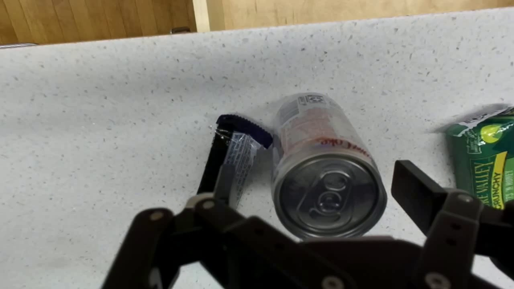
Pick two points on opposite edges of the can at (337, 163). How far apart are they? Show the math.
Physical span: about 5.0 cm
Edge pixels: (273, 167), (375, 162)
Apparent span = sqrt((375 - 273)^2 + (167 - 162)^2) = 102 px
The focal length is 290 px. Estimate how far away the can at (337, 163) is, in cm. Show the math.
Depth = focal length * physical span / apparent span = 290 * 5.0 / 102 = 14.2 cm
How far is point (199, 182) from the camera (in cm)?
24.6
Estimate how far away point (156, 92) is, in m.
0.233
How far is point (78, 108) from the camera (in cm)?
24.0
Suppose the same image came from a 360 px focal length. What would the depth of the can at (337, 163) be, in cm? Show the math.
Depth = focal length * physical span / apparent span = 360 * 5.0 / 102 = 17.6 cm
